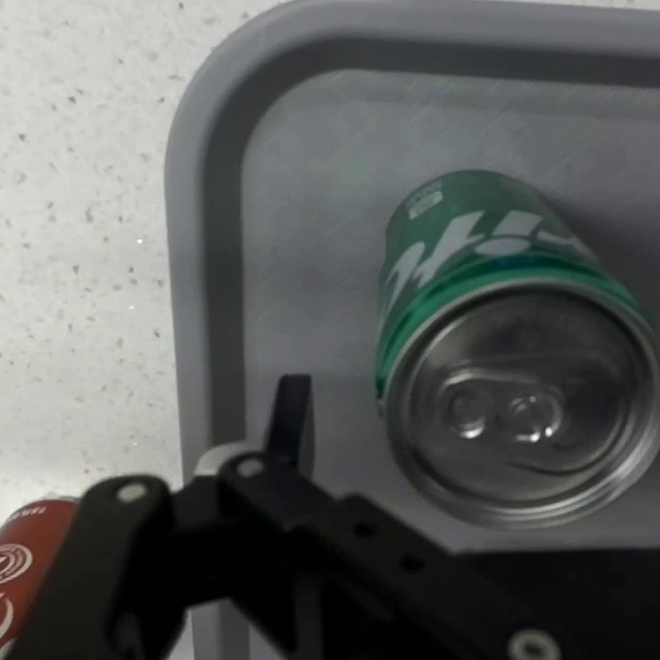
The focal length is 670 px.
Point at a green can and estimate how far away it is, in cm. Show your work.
Position in the image: (522, 388)
Edges: (375, 381), (643, 312)
Span in pixels = √((643 − 375)² + (381 − 312)²) = 277 px
True span ≈ 5.1 cm
Distance from the camera = focal length × true span ÷ span in pixels = 670 × 5.1 ÷ 277 = 12.3 cm
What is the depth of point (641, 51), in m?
0.18
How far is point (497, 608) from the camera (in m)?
0.07
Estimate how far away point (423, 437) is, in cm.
12.9
